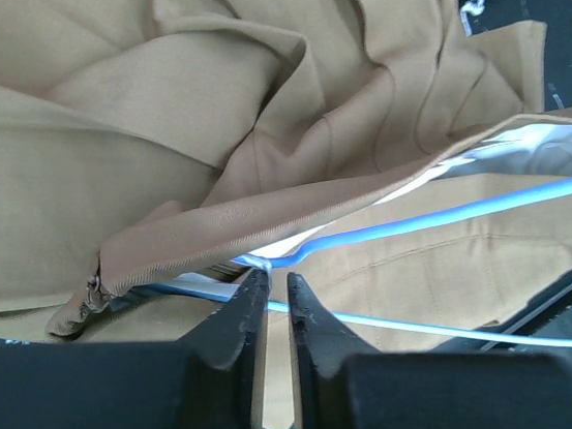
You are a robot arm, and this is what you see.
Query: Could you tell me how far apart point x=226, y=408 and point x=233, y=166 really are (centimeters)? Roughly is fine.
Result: 17 centimeters.
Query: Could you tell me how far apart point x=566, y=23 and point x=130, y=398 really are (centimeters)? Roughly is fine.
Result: 43 centimeters.
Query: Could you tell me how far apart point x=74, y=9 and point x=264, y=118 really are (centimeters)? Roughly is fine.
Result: 12 centimeters.
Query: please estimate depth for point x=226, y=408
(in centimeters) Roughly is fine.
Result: 6 centimeters.
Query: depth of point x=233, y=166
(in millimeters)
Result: 227 millimeters.
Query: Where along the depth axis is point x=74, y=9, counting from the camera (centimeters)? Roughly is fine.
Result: 22 centimeters.
